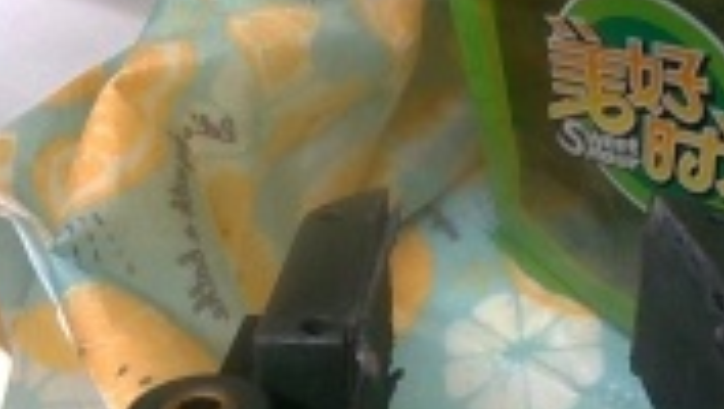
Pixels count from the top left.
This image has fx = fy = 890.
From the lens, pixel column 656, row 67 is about 6 inches away.
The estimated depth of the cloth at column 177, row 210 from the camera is 7 inches.
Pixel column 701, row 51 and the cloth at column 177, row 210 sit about 4 inches from each other.
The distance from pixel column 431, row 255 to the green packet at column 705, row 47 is 5 inches.
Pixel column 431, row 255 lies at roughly 10 inches from the camera.
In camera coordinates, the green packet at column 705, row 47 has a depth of 6 inches.
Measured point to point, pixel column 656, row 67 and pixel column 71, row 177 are 4 inches apart.
